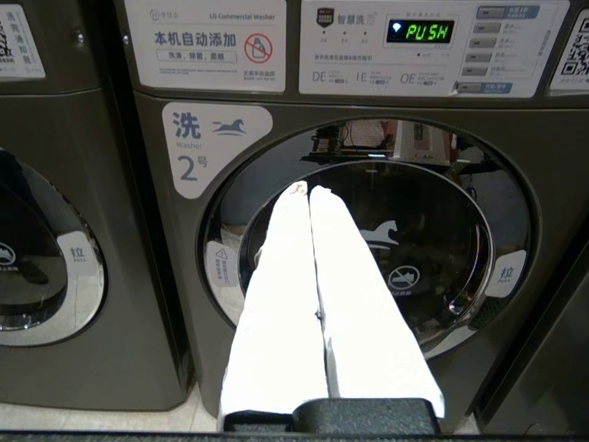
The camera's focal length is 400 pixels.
(1) What depth does the camera see point 161,270 at? A rough figure will do.
Solution: approximately 31 inches
(2) is point 83,249 further away than 10 inches from cam
True or false?
Solution: true
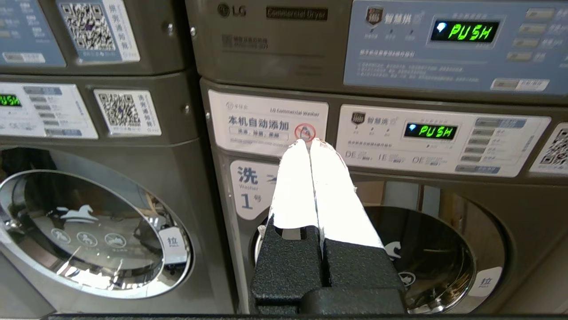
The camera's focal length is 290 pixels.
(3) What depth does the camera see point 479,27 at? A rough figure will do.
Solution: approximately 13 inches
(4) is point 424,238 further away than 47 inches from cam
True or false?
Solution: false
